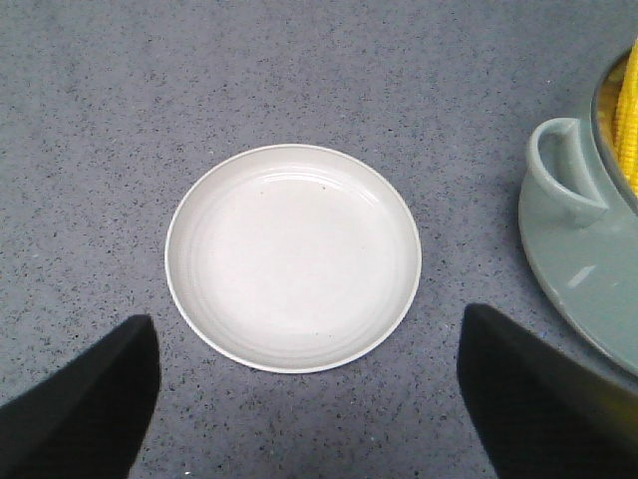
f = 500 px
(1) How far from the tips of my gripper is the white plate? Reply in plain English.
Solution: Approximately 27.9 cm.
